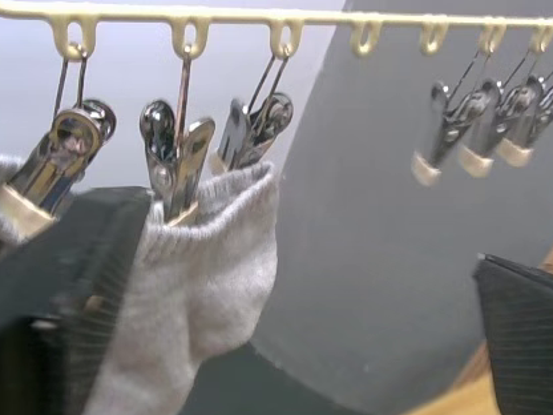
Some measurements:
The 3D distance between pixel (19, 9) and pixel (72, 406) comes to 118 millimetres.
Pixel (273, 128) is at a depth of 196 millimetres.
The camera sees pixel (291, 41) at a depth of 203 millimetres.
Measured from the camera, the farther of pixel (19, 9) and pixel (72, 406) is pixel (19, 9).
